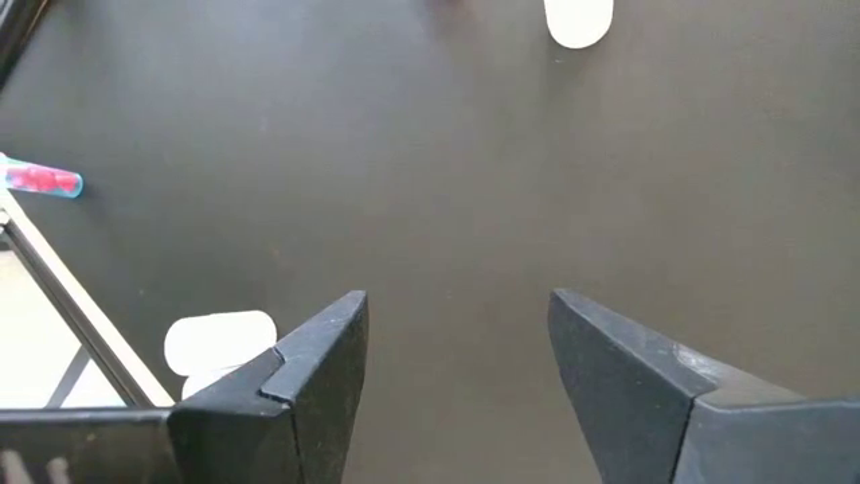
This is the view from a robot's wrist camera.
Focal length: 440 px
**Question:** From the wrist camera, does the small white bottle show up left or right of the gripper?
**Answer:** Right, judging by the image.

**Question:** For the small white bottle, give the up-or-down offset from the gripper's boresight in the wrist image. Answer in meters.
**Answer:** Offset is 0.084 meters up.

